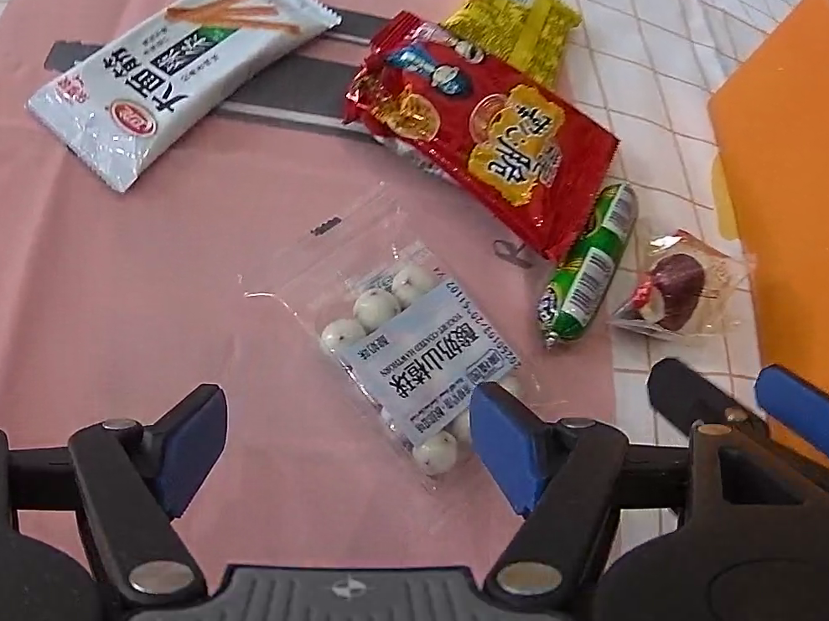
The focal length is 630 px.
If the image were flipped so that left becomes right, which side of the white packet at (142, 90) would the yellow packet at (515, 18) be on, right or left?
Left.
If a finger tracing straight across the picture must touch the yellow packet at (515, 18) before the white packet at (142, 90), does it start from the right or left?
Right.
